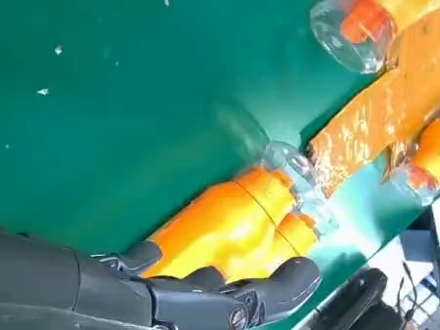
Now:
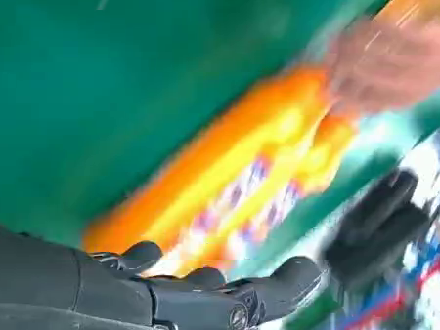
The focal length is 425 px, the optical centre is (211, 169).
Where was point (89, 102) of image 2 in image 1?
[27, 196]
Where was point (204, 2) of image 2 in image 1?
[158, 98]
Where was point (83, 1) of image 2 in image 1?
[25, 90]
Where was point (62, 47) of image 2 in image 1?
out of view
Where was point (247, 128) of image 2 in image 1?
[203, 228]
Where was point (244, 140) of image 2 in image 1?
[200, 241]
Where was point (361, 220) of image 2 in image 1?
[330, 325]
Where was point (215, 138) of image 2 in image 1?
[168, 238]
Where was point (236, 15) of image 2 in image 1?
[191, 112]
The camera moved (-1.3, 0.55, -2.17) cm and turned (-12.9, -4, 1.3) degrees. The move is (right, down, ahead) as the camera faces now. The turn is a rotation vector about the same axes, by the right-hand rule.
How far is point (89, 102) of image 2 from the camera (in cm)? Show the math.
Same point in image 1: (27, 196)
Lens distortion: small
With the camera's turn undone = (27, 196) rotated by (12.9, 4, -1.3) degrees = (59, 104)
Parallax in x = 59 - 89 = -30 px
Pixels from centre = 59 - 211 = -152 px
Depth = (focal length * move right - pixels from centre * move ahead) / parallax = (425 * (-1.3) - (-152) * (-2.17)) / (-30) = (-552.5 - 329.84) / (-30) = -882.34 / (-30) = 29.4 cm
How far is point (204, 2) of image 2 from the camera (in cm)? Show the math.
Same point in image 1: (158, 98)
Lens distortion: small
With the camera's turn undone = (158, 98) rotated by (12.9, 4, -1.3) degrees = (183, -4)
Parallax in x = 183 - 204 = -21 px
Pixels from centre = 183 - 211 = -28 px
Depth = (focal length * move right - pixels from centre * move ahead) / parallax = (425 * (-1.3) - (-28) * (-2.17)) / (-21) = (-552.5 - 60.76) / (-21) = -613.26 / (-21) = 29.2 cm
